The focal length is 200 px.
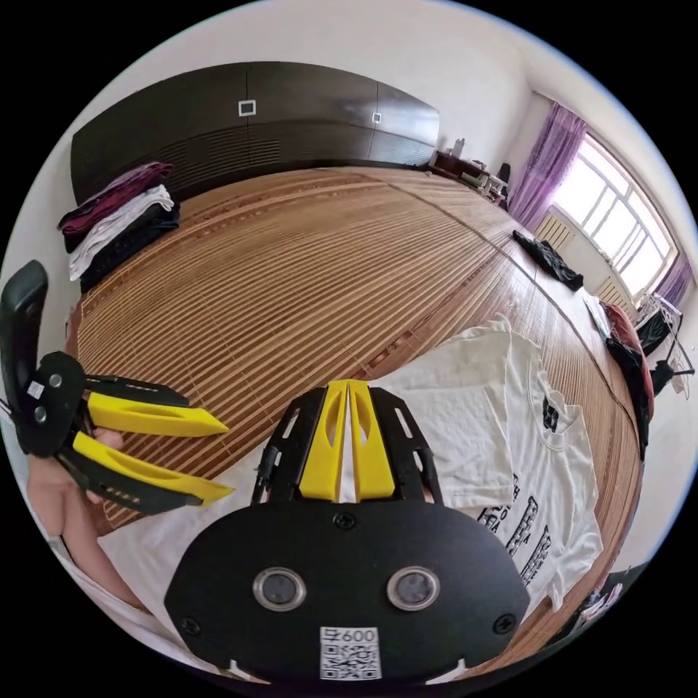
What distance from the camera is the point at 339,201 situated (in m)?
0.525

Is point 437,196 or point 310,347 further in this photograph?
point 437,196

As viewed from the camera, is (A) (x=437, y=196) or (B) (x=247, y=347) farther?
(A) (x=437, y=196)

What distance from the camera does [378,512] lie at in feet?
0.149

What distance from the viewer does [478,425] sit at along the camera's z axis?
24.8 centimetres

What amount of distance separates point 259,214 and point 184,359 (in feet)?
1.437

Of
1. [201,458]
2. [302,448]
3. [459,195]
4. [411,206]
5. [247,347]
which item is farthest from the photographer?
[459,195]

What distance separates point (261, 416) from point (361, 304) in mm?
233

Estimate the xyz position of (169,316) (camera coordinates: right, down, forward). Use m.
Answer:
(-0.310, -0.071, 0.273)

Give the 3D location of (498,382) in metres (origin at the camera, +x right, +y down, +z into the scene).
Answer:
(0.257, 0.042, 0.284)

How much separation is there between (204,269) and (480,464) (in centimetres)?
58.4

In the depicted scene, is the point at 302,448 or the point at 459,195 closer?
the point at 302,448

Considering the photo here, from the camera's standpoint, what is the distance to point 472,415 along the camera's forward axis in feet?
0.836

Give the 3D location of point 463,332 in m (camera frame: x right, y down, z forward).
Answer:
(0.201, -0.042, 0.312)

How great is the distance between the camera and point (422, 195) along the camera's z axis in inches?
27.69

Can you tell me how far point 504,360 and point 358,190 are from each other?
722 millimetres

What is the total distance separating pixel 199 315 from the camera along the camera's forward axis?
0.285 m

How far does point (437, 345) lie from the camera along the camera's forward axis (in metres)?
0.320

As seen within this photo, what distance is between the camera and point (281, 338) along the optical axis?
11.26 inches

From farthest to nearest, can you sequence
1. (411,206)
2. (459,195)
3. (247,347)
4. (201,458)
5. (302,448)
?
(459,195) > (411,206) > (247,347) > (201,458) > (302,448)

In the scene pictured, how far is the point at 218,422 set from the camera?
205 mm

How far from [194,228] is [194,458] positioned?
573mm

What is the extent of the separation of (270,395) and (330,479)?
8.13 inches
